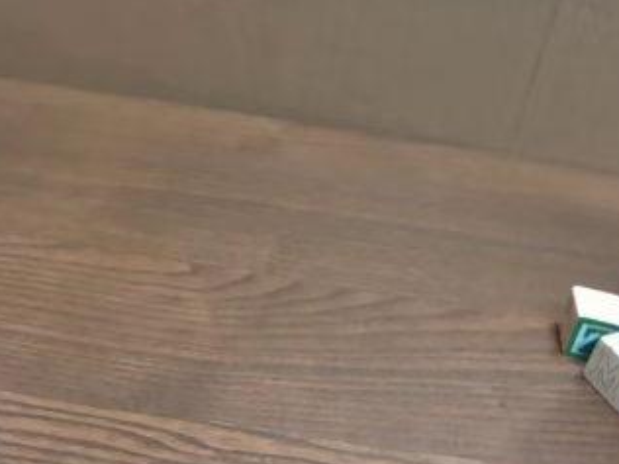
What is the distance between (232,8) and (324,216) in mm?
228

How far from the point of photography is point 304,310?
1.254 ft

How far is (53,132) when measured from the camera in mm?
535

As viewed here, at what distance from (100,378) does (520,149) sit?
456 millimetres

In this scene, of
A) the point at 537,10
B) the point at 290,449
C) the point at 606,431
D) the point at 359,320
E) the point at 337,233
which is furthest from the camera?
the point at 537,10

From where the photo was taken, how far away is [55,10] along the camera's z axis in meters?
0.59

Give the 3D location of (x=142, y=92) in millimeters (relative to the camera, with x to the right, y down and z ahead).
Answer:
(-166, -138, 624)

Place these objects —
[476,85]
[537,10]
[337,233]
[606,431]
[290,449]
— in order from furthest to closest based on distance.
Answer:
[476,85] > [537,10] > [337,233] > [606,431] > [290,449]

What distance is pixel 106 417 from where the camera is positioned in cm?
29.7

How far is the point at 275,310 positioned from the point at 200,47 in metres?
0.32

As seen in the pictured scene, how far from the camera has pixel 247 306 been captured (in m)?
0.38

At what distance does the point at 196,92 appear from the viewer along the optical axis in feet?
2.03

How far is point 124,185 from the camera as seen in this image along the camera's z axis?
0.47 m

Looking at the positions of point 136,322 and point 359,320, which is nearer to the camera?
point 136,322

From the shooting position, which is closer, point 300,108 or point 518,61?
point 518,61

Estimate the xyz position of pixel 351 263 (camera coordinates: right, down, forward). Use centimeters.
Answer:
(2.8, 2.1, 43.1)

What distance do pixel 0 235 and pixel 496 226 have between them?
0.36 metres

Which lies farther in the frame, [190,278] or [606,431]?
[190,278]

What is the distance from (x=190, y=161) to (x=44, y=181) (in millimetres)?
115

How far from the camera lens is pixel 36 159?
49.3 centimetres

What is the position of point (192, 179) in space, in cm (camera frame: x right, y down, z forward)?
(-9.1, -4.2, 49.8)

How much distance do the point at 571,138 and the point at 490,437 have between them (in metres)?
0.38

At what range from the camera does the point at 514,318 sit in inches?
15.92
